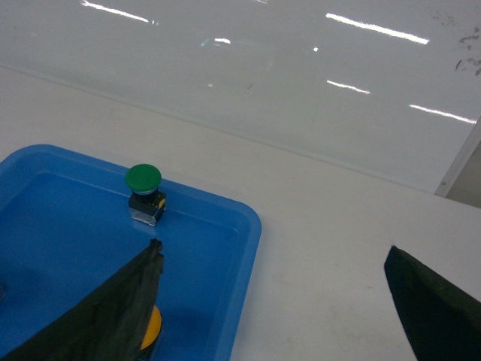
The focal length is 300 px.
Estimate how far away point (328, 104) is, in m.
0.481
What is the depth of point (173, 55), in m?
0.485
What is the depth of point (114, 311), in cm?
7.0
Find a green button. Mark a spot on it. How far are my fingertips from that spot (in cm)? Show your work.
Where the fingertips would meet: at (272, 256), depth ≈ 10.1 cm
Green button: at (143, 180), depth ≈ 31.8 cm
Ahead = object depth - fingertip depth = 31.8 - 10.1 = 21.7 cm
Right of the fingertips ≈ -11.6 cm
Down from the fingertips ≈ -3.1 cm
Total distance = √(ahead² + right² + down²) = √(21.7² + (-11.6)² + (-3.1)²) = 24.8 cm
